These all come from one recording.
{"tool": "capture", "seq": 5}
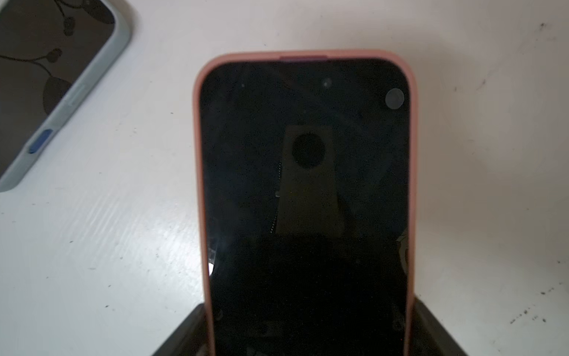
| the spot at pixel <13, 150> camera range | 179 mm |
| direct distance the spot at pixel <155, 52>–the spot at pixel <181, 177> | 81 mm |
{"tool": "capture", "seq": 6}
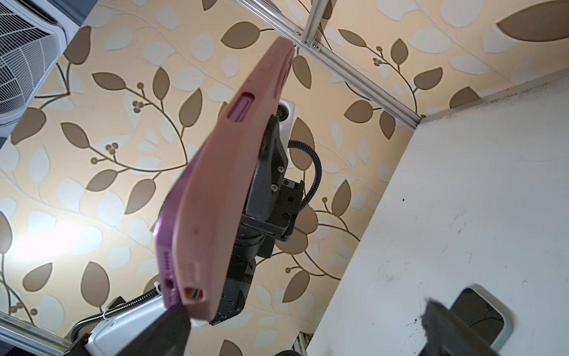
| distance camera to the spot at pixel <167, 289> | 92 mm |
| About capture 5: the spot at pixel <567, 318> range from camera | 151 mm |
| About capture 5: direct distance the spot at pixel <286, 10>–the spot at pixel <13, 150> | 201 mm |
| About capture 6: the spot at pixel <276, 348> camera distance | 754 mm |
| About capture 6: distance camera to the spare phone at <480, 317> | 301 mm |
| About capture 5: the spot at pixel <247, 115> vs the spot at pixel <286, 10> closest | The spot at pixel <247, 115> |
